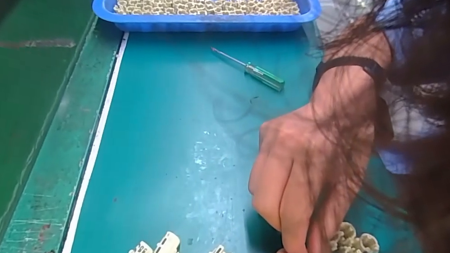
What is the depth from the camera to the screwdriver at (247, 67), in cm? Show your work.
Edge pixels: (212, 47), (283, 89)
True span across the line of sight ≈ 11.2 cm
Span in the image = √((283 − 212)² + (89 − 47)²) = 82 px
Focal length ≈ 290 px
Depth = focal length × true span ÷ span in the image = 290 × 11.2 ÷ 82 = 39.6 cm
